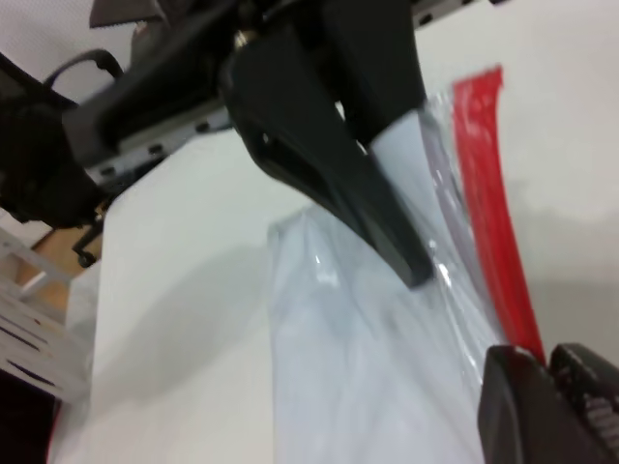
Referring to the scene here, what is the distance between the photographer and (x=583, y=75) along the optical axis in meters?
0.313

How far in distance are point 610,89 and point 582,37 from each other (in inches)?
1.98

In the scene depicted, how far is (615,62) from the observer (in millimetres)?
307

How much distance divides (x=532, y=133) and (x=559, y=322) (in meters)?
0.112

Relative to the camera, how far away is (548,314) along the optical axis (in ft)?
0.822

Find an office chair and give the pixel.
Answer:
(59,146)

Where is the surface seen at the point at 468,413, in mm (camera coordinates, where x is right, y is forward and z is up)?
(71, 257, -77)

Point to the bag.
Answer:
[367,367]

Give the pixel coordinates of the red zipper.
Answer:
(493, 222)

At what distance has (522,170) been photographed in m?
0.303

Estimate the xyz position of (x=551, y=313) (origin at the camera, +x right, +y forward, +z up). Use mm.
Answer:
(104, 250, -32)

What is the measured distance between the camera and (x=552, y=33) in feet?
1.137

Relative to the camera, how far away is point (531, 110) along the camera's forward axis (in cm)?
32.1

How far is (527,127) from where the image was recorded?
31.6 centimetres

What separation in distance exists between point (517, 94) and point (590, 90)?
4.0 centimetres

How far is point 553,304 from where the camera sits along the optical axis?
0.824 ft
